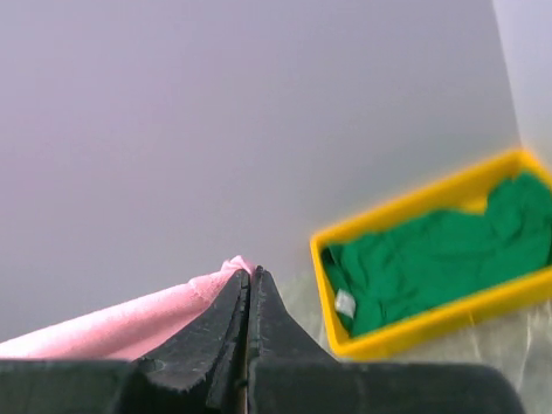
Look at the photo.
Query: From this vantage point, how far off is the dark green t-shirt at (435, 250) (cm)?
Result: 72.3
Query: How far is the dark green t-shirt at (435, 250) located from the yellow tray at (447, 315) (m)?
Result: 0.162
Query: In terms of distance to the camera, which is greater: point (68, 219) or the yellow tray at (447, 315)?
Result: point (68, 219)
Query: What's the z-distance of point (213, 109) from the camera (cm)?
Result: 66.4
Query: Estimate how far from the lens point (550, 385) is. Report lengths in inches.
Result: 20.5
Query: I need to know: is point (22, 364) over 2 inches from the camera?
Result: No
